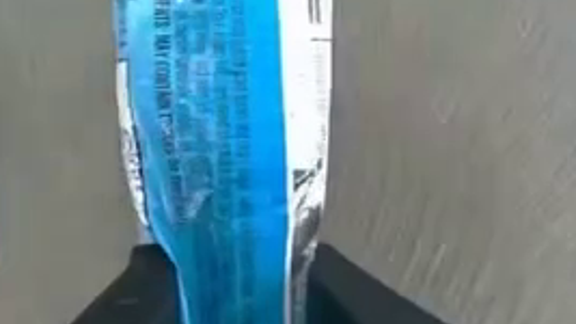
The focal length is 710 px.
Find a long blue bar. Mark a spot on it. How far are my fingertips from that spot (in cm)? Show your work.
Where the fingertips would meet: at (255, 285), depth ≈ 10.9 cm
Long blue bar: at (221, 102), depth ≈ 9.6 cm
Ahead = object depth - fingertip depth = 9.6 - 10.9 = -1.3 cm
Right of the fingertips ≈ -0.6 cm
Down from the fingertips ≈ -2.7 cm
Straight-line distance = sqrt(ahead^2 + right^2 + down^2) = sqrt((-1.3)^2 + (-0.6)^2 + (-2.7)^2) = 3.1 cm
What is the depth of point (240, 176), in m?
0.096
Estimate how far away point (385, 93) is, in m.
0.169
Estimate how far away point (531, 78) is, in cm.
16.8
